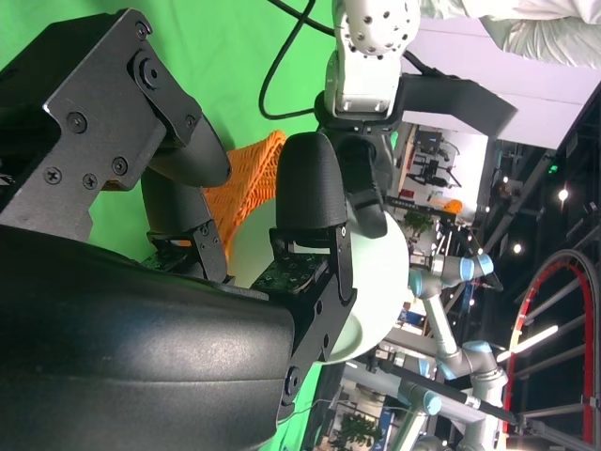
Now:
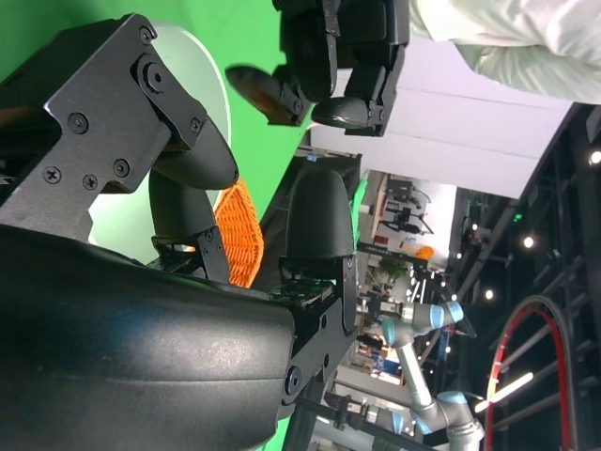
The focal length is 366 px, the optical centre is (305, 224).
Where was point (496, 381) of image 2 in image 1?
[519, 332]
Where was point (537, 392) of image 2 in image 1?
[561, 344]
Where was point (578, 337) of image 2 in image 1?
out of view
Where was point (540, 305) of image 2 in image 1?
[571, 259]
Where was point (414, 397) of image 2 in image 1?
[439, 346]
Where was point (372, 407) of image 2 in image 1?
[399, 353]
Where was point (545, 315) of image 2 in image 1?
[575, 269]
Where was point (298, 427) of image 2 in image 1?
[329, 370]
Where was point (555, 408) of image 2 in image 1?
[579, 359]
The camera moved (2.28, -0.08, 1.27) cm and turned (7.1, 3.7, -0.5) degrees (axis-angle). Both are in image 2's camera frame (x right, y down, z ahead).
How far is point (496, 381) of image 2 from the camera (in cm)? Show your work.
In image 1: (519, 332)
Lens distortion: small
Without the rotation = (519, 332) rotated by (-7.1, -3.7, 0.5) degrees = (496, 380)
Disparity in y = 380 - 381 = -1 px, too small to triangulate
Depth: about 538.4 cm
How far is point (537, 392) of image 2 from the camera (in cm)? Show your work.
In image 1: (561, 344)
Lens distortion: small
Without the rotation = (561, 344) rotated by (-7.1, -3.7, 0.5) degrees = (537, 392)
Disparity in x = 537 - 537 = 0 px, too small to triangulate
Depth: about 450.3 cm
